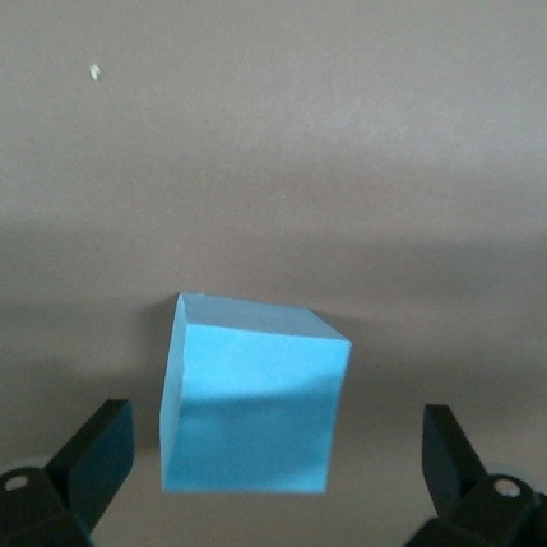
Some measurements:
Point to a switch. I can't answer that: there isn't a switch in the photo.
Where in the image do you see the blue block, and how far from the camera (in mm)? column 256, row 395, 157 mm
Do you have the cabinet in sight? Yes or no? no
